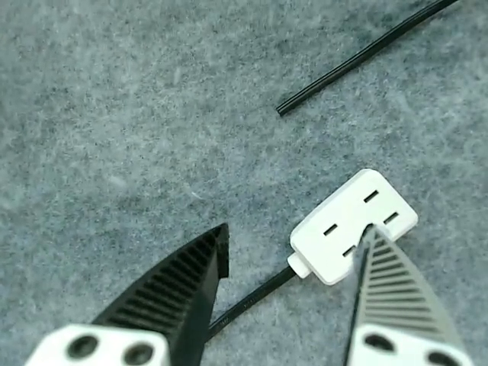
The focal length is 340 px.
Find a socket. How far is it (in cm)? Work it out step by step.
Location: (347, 224)
Edges: (296, 273), (396, 191)
Apparent size = √((396 − 296)² + (273 − 191)²) = 129 px
Actual size ≈ 5.5 cm
Depth = focal length × actual size / apparent size = 340 × 5.5 / 129 = 14.5 cm
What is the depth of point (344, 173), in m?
0.162
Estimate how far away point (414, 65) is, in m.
0.159
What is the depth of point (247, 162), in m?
0.167
